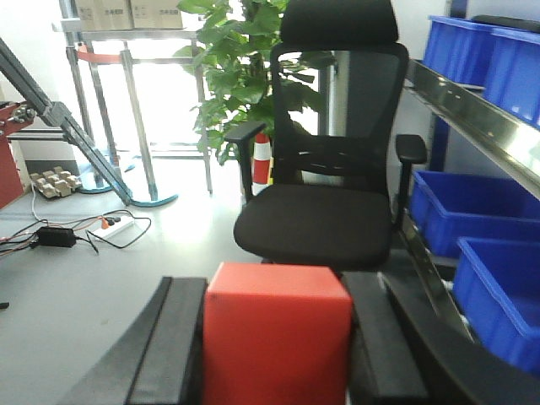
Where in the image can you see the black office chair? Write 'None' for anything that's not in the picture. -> (317, 229)
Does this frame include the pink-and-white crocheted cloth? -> No
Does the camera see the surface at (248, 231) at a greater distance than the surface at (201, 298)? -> Yes
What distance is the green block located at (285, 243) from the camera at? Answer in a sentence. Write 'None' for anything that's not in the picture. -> None
